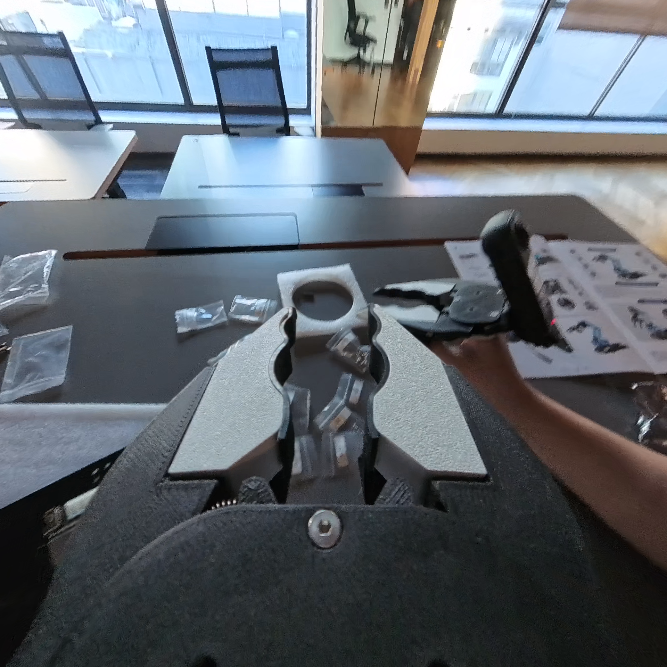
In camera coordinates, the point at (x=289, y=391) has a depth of 33.1 cm.
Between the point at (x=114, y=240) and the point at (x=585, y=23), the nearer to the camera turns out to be the point at (x=114, y=240).
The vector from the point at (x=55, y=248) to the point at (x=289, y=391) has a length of 46.2 cm.
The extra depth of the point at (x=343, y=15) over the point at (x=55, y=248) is 152.5 cm.
